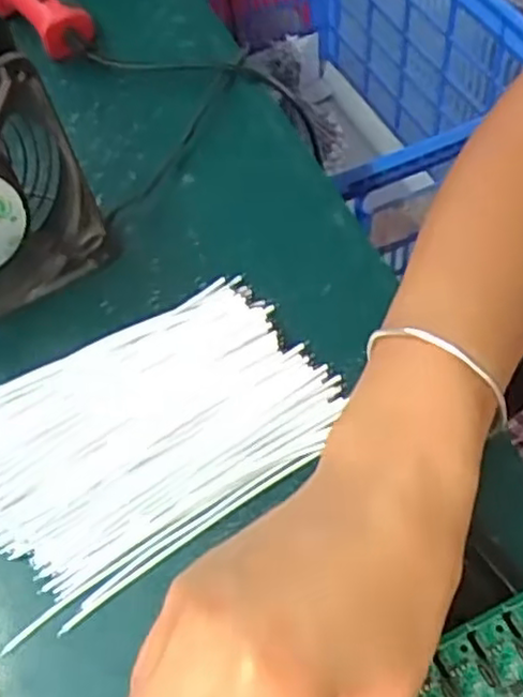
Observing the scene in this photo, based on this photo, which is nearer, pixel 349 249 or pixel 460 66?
pixel 349 249

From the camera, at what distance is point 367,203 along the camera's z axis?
0.88 m

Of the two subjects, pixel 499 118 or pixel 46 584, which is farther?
pixel 499 118

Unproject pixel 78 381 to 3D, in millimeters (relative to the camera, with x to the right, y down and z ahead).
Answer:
(-82, 15, 338)

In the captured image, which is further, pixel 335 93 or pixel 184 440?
pixel 335 93

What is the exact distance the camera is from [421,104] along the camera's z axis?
122.1cm

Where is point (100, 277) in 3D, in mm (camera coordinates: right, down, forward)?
(-81, -35, 383)

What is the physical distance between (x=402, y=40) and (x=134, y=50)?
2.811 feet

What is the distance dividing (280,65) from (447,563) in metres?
1.18

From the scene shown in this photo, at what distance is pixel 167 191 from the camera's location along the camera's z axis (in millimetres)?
415

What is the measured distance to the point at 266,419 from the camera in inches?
12.80

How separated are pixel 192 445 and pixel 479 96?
91.6cm

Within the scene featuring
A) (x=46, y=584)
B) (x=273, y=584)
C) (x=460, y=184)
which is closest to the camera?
(x=273, y=584)

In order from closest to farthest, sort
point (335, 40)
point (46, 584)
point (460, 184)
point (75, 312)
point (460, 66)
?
1. point (46, 584)
2. point (460, 184)
3. point (75, 312)
4. point (460, 66)
5. point (335, 40)

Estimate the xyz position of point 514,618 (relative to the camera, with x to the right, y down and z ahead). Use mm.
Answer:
(87, 92, 248)

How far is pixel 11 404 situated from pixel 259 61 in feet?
3.58

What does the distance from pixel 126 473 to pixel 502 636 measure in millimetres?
162

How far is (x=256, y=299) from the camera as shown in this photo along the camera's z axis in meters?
0.36

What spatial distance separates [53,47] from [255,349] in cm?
27.0

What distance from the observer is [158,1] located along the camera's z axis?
512 mm

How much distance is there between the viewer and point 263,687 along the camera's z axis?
0.17 metres

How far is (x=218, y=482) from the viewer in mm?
314

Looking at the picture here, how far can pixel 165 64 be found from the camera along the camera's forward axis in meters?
0.47
